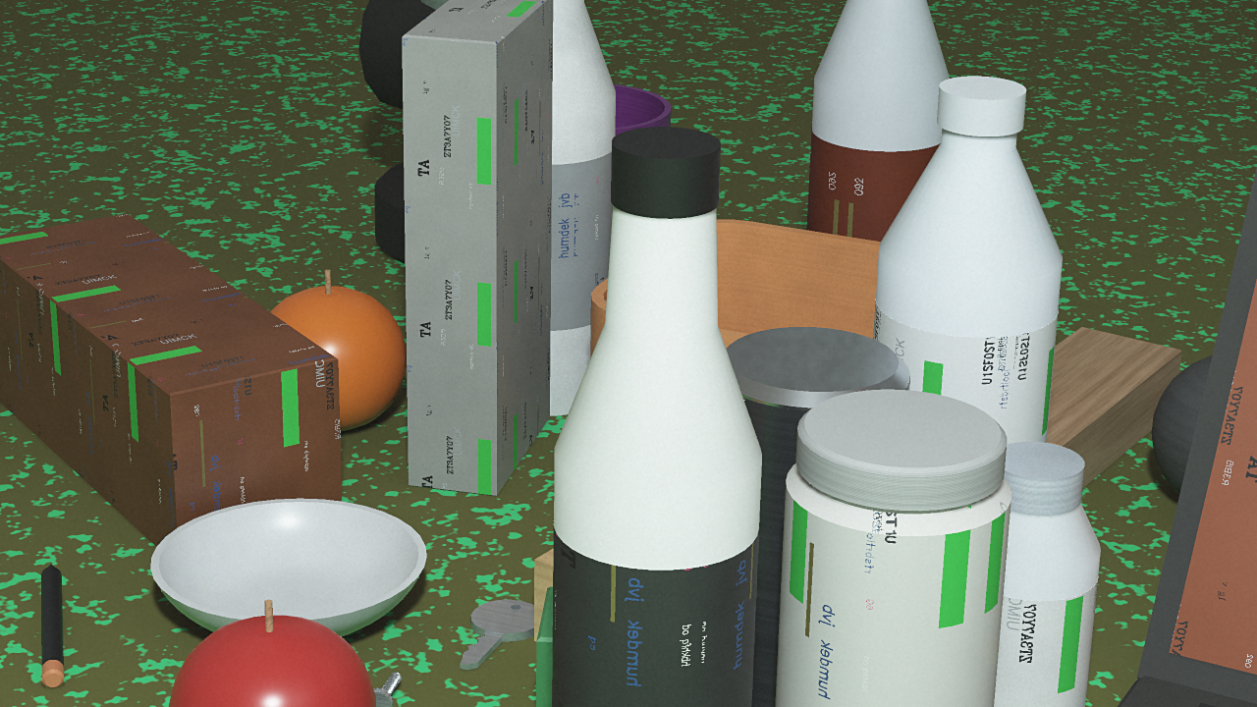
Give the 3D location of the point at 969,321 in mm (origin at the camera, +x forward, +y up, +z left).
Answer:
(858, 11, -118)

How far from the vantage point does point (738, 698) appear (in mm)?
729

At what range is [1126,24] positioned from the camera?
1754 mm

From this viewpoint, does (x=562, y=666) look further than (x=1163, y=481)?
No

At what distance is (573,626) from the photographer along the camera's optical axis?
71.8 cm

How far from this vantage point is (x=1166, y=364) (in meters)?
1.082

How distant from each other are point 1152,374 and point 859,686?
0.360 metres

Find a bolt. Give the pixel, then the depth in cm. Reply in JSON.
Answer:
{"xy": [387, 691], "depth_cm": 85.0}

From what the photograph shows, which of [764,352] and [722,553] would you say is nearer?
[722,553]

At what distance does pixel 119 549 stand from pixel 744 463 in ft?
1.140

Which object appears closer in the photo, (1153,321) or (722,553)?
(722,553)

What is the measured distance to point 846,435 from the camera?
0.754 meters

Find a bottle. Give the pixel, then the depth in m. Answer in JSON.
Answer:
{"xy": [1047, 581], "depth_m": 0.806}

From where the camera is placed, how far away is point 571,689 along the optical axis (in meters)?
0.726

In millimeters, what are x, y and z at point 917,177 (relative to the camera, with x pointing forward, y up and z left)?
(1080, 77, -126)

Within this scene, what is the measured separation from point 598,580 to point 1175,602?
0.251 m

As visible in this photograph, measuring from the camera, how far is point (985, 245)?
2.800ft

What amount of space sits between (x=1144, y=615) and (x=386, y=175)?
1.696 feet

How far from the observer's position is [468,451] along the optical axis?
1005mm
